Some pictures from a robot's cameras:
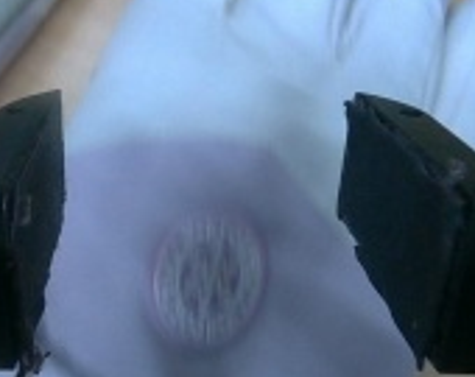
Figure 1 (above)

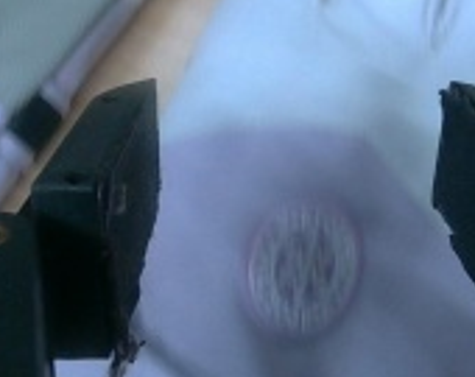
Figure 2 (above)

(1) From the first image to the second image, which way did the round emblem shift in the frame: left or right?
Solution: right
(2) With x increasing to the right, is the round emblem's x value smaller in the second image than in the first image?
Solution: no
